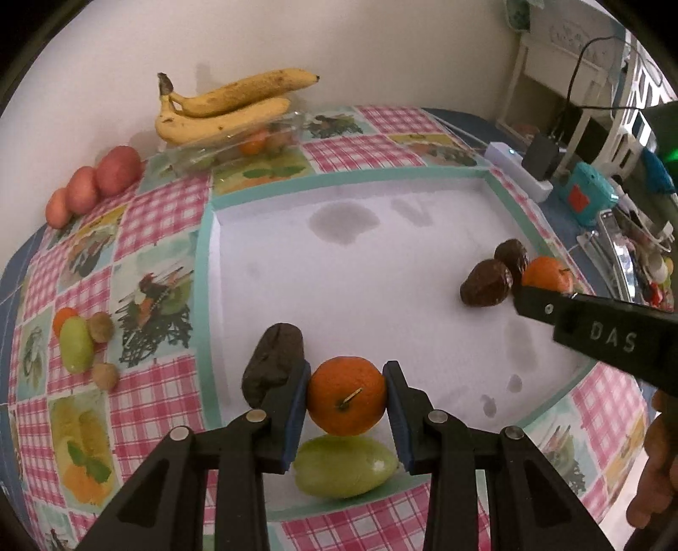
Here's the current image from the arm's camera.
the depth at the surface at (294, 251)? 0.205 m.
Where in the image do you see the tablecloth, and how far from the camera (in m)? (365, 152), 0.287 m
Where in the image can you see a dark fruit? (273, 362)
The green fruit @ (345, 466) — depth? Around 0.109 m.
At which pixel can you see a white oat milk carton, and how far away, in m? I can't tell, because I don't see any white oat milk carton.
At what distance from the camera does the tangerine @ (346, 396) appear? About 0.095 m.
